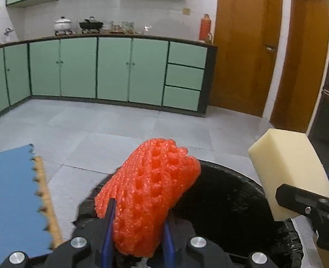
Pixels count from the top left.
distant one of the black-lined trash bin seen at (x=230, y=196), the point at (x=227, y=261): The black-lined trash bin seen at (x=230, y=196)
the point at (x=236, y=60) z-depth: 246cm
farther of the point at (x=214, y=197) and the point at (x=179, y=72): The point at (x=179, y=72)
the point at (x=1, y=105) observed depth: 165cm
